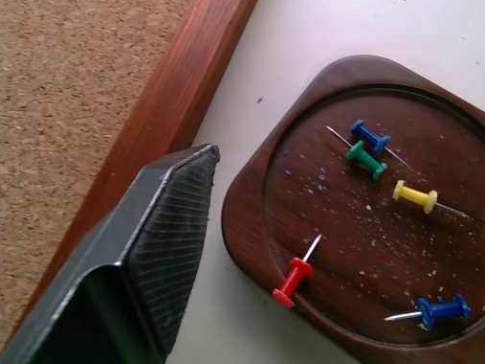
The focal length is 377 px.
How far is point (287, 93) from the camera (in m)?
0.15
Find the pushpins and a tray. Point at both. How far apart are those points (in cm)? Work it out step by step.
Pushpins: at (414, 194), depth: about 12.6 cm
Tray: at (243, 211), depth: about 12.3 cm
Gap across the image: about 5.7 cm
Depth gap = 12.6 - 12.3 = 0.3 cm
Distance = sqrt(gap across the image^2 + depth gap^2) = sqrt(5.7^2 + 0.3^2) = 5.7 cm
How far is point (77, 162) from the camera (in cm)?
12.1
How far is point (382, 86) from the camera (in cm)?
14.3
